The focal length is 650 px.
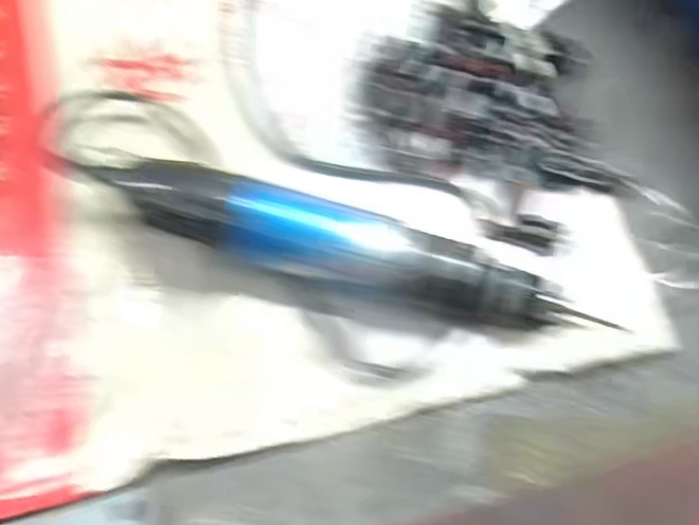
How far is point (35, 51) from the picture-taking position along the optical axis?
14.87 inches

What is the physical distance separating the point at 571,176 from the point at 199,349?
0.207m

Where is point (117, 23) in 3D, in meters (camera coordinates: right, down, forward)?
(-0.135, -0.139, 0.379)

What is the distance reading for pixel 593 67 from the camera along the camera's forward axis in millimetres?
369

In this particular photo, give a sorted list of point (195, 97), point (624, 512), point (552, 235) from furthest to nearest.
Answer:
point (195, 97)
point (552, 235)
point (624, 512)

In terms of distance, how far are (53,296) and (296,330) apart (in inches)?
4.85

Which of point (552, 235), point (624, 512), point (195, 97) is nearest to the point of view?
point (624, 512)

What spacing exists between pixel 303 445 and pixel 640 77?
270 mm

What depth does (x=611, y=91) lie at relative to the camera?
0.364 metres

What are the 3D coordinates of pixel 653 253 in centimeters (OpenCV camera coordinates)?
(15.2, -0.5, 32.7)

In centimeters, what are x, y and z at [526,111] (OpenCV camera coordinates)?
(9.4, -8.0, 34.6)

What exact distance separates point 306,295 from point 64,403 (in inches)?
4.89

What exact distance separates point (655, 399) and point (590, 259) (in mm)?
73

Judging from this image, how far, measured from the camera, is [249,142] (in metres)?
0.351

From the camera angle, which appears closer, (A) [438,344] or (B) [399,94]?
(A) [438,344]

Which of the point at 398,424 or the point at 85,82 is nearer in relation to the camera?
the point at 398,424

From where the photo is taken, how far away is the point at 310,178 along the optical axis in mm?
349

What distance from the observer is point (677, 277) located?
12.64 inches

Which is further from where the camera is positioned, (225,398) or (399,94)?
(399,94)

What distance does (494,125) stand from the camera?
34.5cm

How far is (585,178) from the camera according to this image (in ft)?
1.113

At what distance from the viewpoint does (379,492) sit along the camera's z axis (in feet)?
0.959

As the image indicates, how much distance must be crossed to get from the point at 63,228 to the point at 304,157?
0.423 ft
